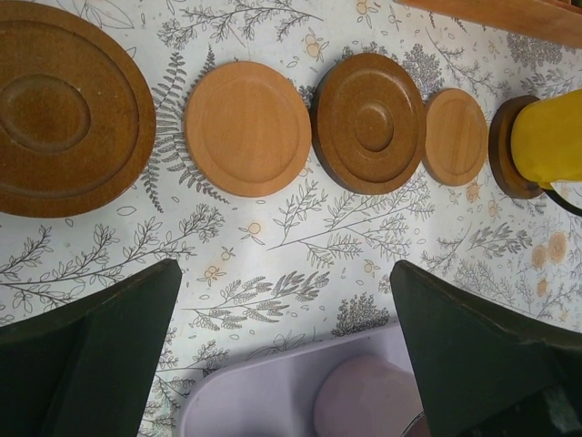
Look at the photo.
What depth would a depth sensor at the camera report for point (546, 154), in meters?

0.328 m.

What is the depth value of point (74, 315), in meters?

0.086 m.

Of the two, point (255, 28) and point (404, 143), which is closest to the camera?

Point (255, 28).

